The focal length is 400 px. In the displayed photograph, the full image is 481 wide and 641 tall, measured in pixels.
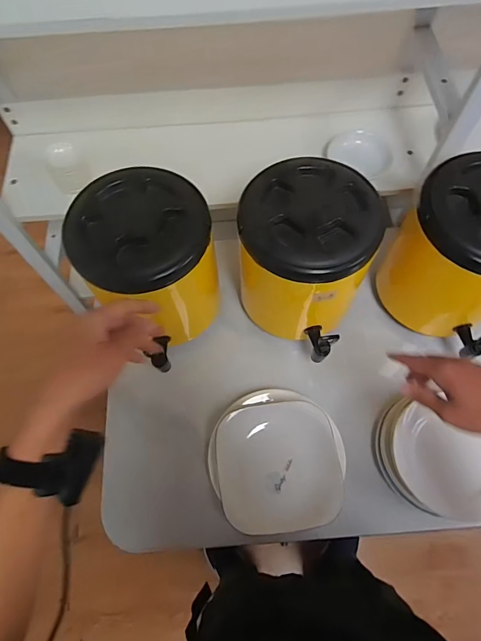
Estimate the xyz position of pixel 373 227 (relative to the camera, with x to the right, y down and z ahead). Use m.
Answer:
(0.190, -0.133, 0.577)

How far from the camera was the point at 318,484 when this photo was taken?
658 millimetres

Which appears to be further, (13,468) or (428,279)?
(428,279)

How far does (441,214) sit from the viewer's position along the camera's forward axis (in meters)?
0.591

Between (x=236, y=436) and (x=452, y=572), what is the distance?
3.605 ft

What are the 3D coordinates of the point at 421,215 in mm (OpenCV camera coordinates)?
(273, -159, 607)

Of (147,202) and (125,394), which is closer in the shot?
(147,202)

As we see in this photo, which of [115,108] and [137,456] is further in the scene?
[115,108]

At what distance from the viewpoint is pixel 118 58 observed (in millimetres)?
1030

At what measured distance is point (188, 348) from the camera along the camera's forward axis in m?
0.804

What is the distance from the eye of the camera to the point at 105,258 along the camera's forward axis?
562 mm

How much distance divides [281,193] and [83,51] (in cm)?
73.7

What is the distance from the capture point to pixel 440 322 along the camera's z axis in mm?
764

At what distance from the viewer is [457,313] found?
0.736 metres

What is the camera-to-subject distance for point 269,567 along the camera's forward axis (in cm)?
129.9

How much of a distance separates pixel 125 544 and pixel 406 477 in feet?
1.570

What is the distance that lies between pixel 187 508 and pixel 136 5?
3.070 feet

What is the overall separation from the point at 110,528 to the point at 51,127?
36.46 inches

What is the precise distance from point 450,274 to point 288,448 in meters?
0.423

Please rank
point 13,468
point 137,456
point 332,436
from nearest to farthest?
point 13,468
point 332,436
point 137,456

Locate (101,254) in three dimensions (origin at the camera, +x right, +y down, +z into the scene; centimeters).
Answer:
(-19.4, -9.2, 56.3)

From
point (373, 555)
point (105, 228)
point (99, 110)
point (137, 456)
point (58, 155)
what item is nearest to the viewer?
point (105, 228)

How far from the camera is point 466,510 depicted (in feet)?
2.069
